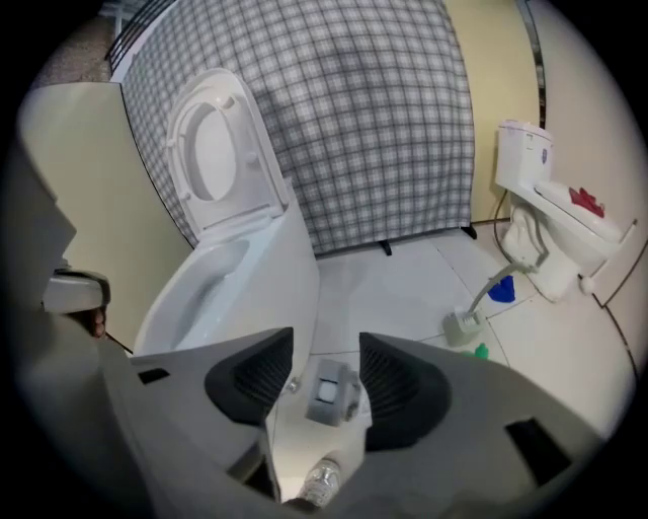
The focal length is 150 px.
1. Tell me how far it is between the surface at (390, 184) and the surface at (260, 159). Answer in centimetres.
Around 55.1 centimetres
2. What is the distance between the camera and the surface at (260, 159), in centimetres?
Around 34.3 centimetres
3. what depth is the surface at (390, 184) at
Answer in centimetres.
Around 62.8 centimetres
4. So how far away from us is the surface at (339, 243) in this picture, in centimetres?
Around 83.2 centimetres
